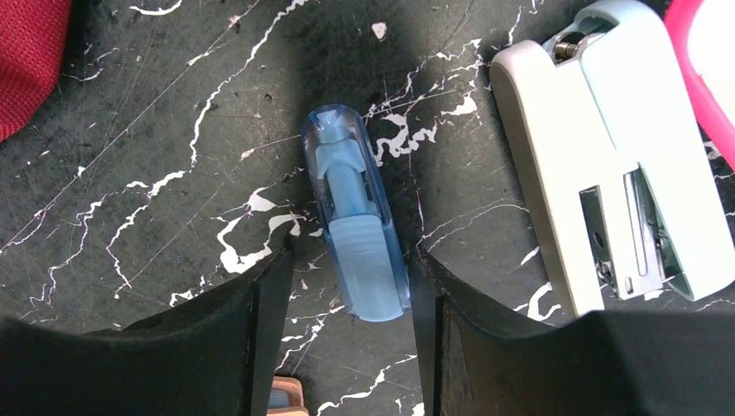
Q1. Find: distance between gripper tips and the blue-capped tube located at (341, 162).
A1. approx. 1.8 in

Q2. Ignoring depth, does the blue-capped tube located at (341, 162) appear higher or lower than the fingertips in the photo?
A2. higher

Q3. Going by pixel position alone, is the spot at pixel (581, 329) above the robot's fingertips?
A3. no

